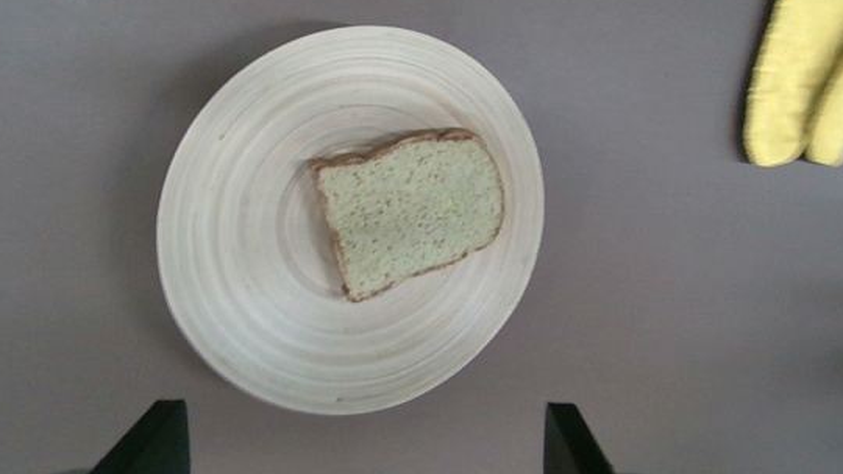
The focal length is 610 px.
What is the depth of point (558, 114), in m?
0.548
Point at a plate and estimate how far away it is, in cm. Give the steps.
Location: (245, 250)
Edge pixels: (350, 27), (350, 412)
Size in the image = 412 - 27 = 385 px
Real size ≈ 30.7 cm
Distance = focal length × real size / size in the image = 610 × 30.7 / 385 = 48.6 cm
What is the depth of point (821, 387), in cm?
82.9
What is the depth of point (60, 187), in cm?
40.5
